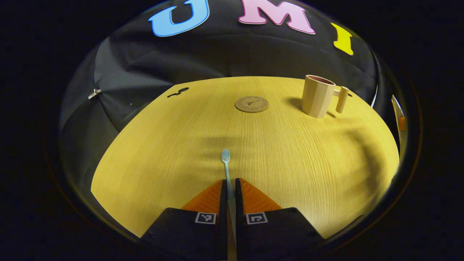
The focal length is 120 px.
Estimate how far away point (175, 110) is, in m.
0.327
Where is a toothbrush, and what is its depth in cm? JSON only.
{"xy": [226, 159], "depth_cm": 17.4}
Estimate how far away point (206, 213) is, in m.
0.068
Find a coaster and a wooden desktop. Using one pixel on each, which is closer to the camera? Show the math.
Coaster: pixel (251, 104), depth ≈ 29.2 cm
Wooden desktop: pixel (174, 145), depth ≈ 21.5 cm
Depths: 21.5 < 29.2
Closer to the camera: wooden desktop
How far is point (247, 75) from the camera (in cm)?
50.3
